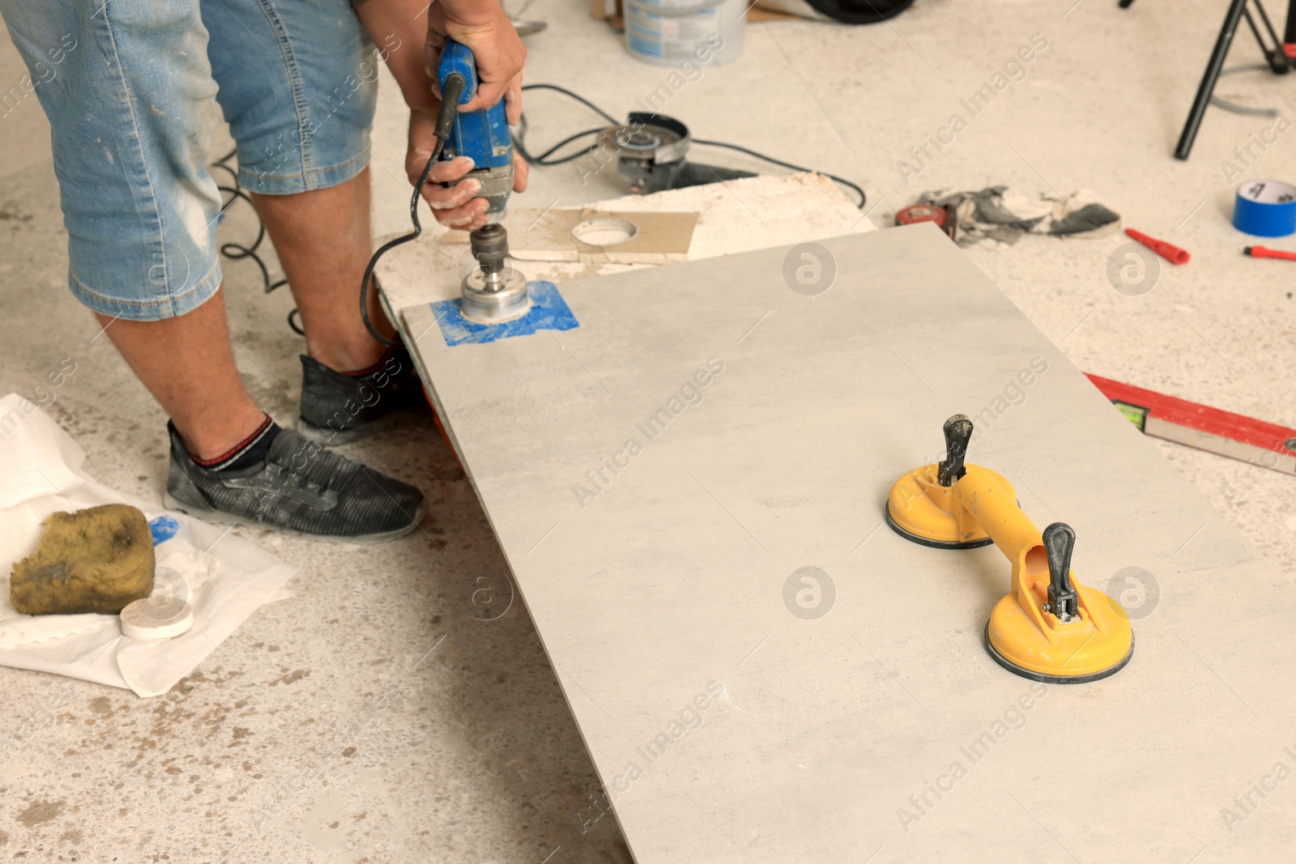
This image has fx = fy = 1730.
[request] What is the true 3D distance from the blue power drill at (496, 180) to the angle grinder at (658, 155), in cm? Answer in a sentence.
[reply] The estimated distance from the angle grinder at (658, 155) to the blue power drill at (496, 180) is 62 centimeters.
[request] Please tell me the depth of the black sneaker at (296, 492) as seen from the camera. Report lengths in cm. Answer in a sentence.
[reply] Looking through the camera, the black sneaker at (296, 492) is about 192 centimeters away.
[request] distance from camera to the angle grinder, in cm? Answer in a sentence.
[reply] The scene depth at the angle grinder is 240 centimeters.
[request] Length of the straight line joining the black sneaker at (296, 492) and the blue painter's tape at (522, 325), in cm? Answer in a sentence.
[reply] Between the black sneaker at (296, 492) and the blue painter's tape at (522, 325), the distance is 31 centimeters.
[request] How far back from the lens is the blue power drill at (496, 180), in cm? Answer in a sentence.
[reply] The range from the camera to the blue power drill at (496, 180) is 182 centimeters.
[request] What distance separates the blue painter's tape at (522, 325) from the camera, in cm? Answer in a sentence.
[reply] The blue painter's tape at (522, 325) lies at roughly 190 centimeters from the camera.
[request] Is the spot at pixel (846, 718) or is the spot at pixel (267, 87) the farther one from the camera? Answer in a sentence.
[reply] Measured from the camera, the farther of the spot at pixel (846, 718) and the spot at pixel (267, 87) is the spot at pixel (267, 87).
